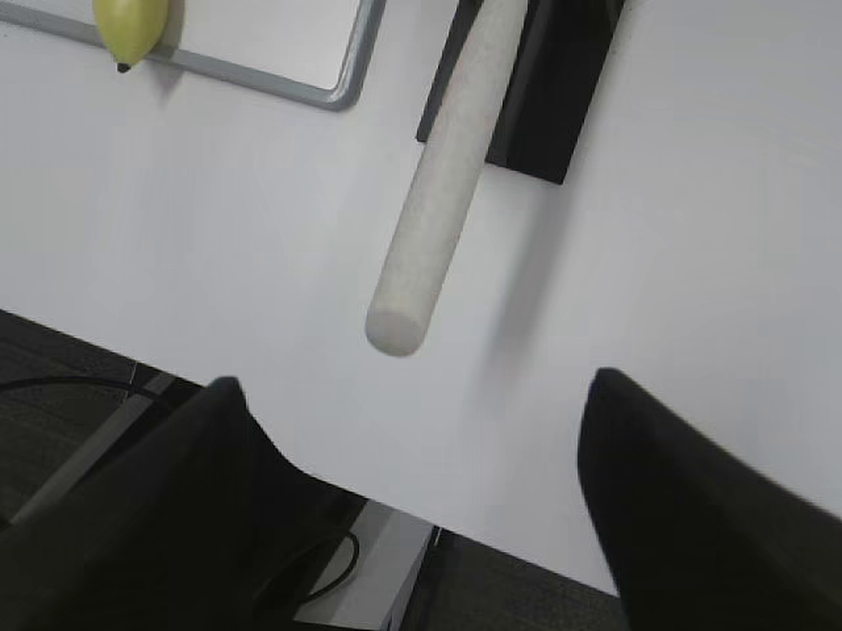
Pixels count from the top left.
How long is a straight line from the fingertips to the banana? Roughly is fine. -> Around 29 cm
